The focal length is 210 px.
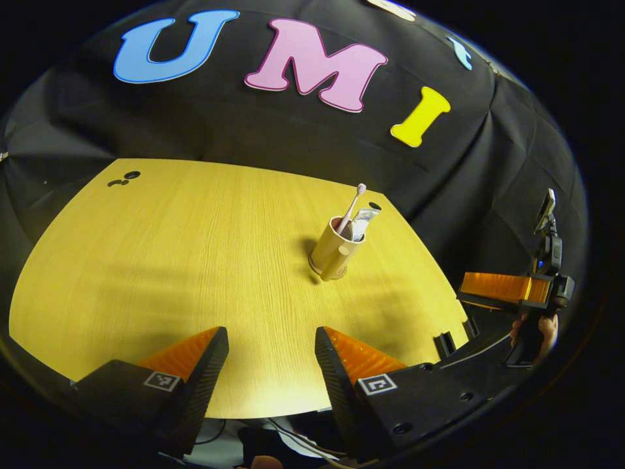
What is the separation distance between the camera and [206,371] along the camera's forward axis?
7.1 centimetres

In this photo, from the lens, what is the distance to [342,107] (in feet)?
1.71

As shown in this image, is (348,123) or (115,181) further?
(348,123)

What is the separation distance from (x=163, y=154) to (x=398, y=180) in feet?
2.98

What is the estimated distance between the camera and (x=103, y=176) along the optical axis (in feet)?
1.22

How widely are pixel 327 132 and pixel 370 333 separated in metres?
0.63

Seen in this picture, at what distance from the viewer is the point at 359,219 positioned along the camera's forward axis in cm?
34.7

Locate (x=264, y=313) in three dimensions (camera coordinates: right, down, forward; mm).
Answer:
(-74, 146, 309)

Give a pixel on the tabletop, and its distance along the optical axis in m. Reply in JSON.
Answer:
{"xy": [153, 260], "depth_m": 0.288}

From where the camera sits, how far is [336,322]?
1.134 ft

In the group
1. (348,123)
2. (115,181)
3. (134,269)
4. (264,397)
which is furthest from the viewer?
(348,123)

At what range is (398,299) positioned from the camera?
447 millimetres

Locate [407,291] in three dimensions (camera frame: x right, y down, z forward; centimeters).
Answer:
(25.2, 16.1, 48.3)

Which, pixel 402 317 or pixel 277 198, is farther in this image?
pixel 277 198

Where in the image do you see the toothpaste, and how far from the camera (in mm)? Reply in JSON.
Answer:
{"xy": [363, 222], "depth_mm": 355}

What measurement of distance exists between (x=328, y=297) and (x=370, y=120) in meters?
0.61

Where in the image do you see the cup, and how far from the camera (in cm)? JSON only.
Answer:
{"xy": [334, 253], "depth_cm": 34.9}

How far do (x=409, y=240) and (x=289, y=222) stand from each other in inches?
17.82

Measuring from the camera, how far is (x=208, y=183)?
1.705ft

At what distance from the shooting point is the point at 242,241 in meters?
0.41
